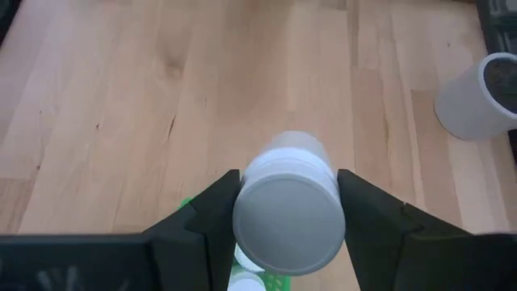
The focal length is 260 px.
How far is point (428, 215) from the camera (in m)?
0.068
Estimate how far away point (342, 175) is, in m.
0.100
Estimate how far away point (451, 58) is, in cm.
41.7
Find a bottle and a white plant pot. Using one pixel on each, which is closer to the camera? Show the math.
Bottle: pixel (288, 214), depth ≈ 8.0 cm
White plant pot: pixel (479, 99), depth ≈ 32.1 cm
Comparison: 8.0 < 32.1
Answer: bottle
